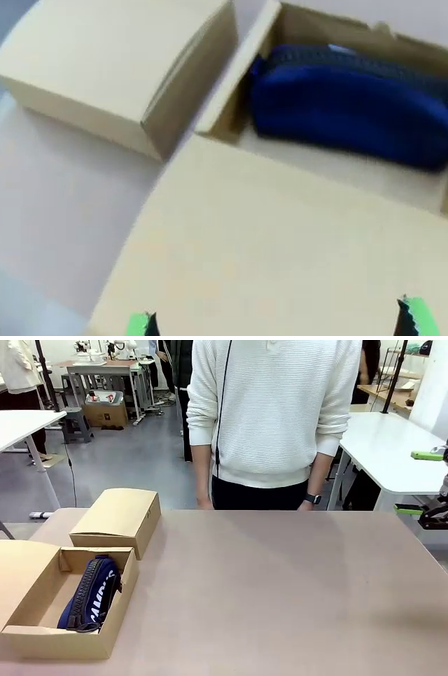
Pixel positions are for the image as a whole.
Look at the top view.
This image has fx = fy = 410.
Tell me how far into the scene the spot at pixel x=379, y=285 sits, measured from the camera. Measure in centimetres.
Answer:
That's 26.5 cm.
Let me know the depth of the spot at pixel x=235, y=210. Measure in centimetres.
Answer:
Roughly 31.4 cm.
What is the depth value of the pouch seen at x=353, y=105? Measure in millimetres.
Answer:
Roughly 377 mm.
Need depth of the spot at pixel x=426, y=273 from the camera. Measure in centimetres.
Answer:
Around 26.5 cm.
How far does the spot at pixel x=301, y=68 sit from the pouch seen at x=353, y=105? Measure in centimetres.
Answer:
Straight line: 6.1 cm.
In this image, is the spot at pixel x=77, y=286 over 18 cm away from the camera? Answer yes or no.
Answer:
yes
